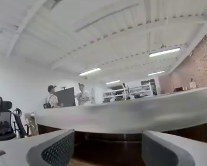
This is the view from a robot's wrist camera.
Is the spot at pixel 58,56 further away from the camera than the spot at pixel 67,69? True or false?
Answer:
False.
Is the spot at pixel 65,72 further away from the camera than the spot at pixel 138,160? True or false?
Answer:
True.
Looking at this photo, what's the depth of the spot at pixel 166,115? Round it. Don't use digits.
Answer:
Six inches.
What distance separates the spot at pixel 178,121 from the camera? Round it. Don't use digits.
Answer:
Six inches.
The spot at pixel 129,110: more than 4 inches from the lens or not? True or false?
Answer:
True.
